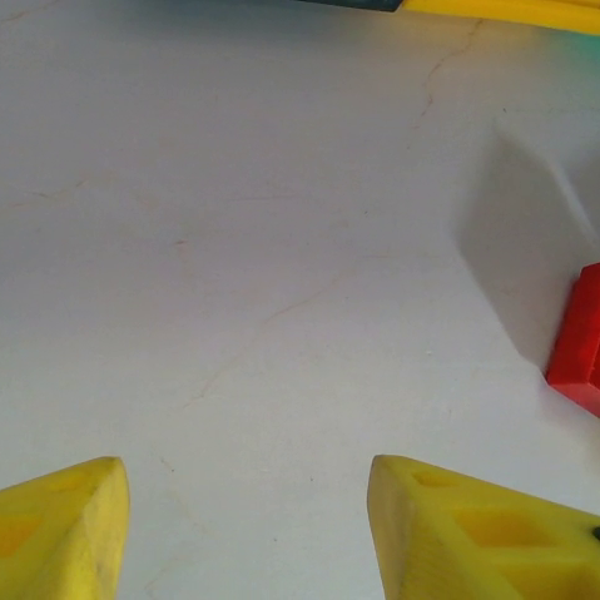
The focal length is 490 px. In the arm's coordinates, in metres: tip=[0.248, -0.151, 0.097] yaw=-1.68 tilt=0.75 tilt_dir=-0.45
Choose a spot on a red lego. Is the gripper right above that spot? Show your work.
Red lego: pixel (594, 367)
Going straight down, the gripper lands at: (177, 457)
Gap right in the image ≈ 0.171 m
Gap up in the image ≈ 0.032 m
Image right, in the arm's axes = (cos(yaw), sin(yaw)) = (cos(-1.68), sin(-1.68)) = (-0.109, -0.994)
Image up, in the arm's axes = (-sin(yaw), cos(yaw)) = (0.994, -0.109)
Move = gap right × image right + gap up × image up = 0.171 × (-0.109, -0.994) + 0.032 × (0.994, -0.109) = (0.013, -0.173) m
Target = tip + move = (0.248, -0.151) + (0.013, -0.173) = (0.261, -0.324) m
Distance to move = √(0.013² + (-0.173)²) = 0.173 m
Lined up (within 0.02 m)? 0.173 ≥ 0.02, so no
